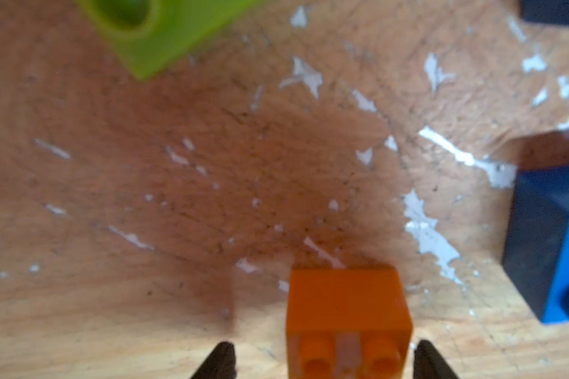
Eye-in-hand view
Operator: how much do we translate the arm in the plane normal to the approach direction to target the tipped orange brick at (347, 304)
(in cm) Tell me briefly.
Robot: 0.6 centimetres right and 2.5 centimetres up.
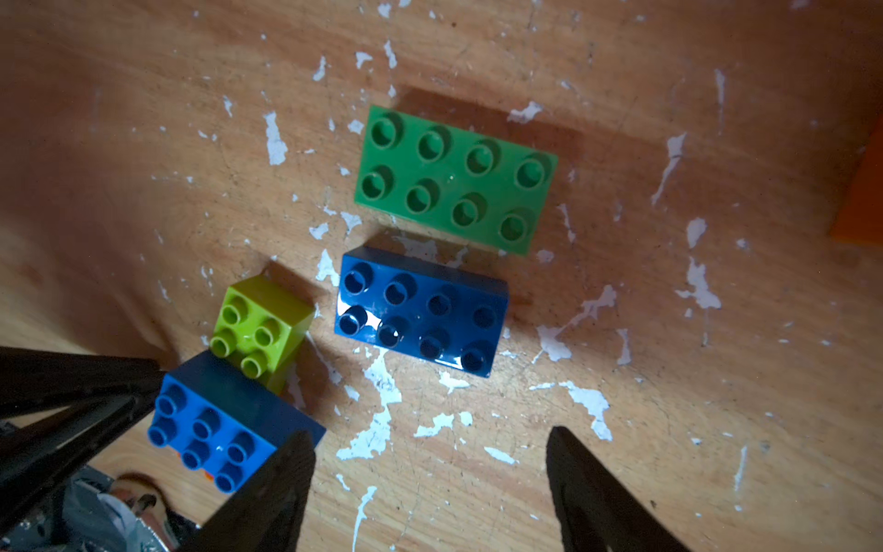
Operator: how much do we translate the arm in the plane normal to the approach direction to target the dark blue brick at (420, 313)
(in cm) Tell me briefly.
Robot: 0.6 centimetres left and 2.3 centimetres up.
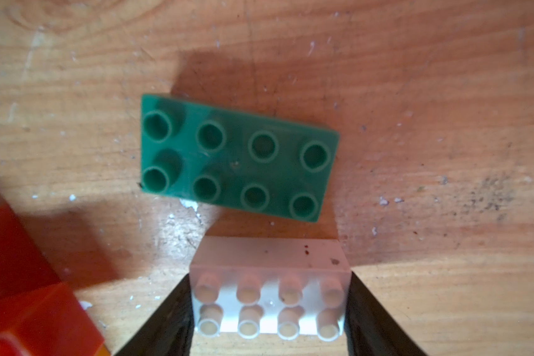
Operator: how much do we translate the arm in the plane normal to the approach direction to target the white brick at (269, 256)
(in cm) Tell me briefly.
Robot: 0.1 centimetres left and 1.6 centimetres up.
